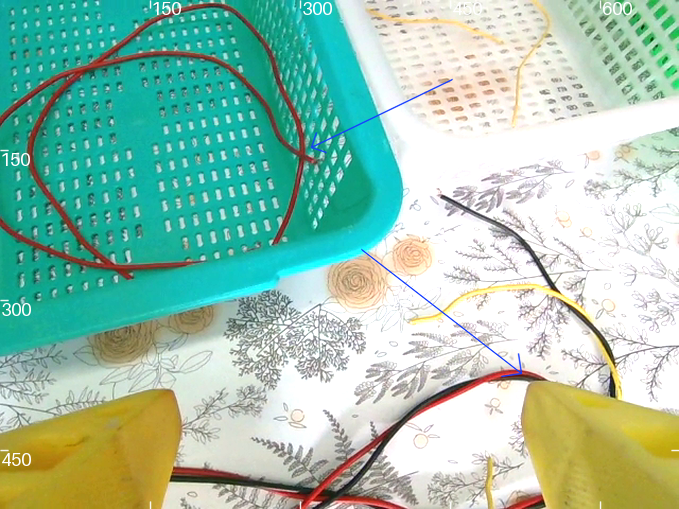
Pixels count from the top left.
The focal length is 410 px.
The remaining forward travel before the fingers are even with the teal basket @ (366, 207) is 3.8 in.
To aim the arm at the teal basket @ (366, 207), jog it 0.3 in right and 0.5 in up.
